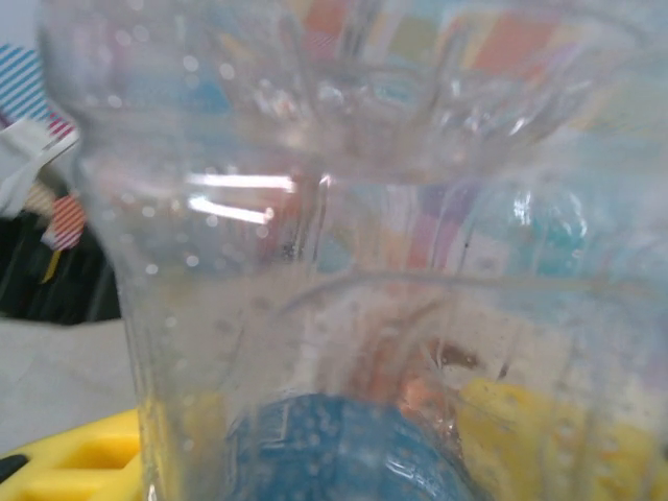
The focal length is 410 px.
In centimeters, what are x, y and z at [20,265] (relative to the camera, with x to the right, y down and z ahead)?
(-16.4, 0.7, 21.5)

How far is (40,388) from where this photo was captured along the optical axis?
0.488 metres

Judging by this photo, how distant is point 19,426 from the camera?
445 millimetres

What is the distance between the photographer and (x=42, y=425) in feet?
1.487

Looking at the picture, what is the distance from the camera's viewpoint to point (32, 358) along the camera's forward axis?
20.41 inches

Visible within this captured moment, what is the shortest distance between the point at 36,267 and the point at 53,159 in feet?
0.241

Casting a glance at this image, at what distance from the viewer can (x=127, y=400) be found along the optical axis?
1.667 feet

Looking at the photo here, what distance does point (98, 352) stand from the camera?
556 mm

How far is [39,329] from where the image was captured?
22.00 inches

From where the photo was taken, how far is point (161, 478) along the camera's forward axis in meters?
0.057

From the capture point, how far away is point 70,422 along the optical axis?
46.5 cm

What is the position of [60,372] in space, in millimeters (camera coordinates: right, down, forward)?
(-341, 152, 514)

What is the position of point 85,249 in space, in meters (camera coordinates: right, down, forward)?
(-0.135, -0.001, 0.226)

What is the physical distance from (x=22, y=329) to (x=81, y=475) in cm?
62.8
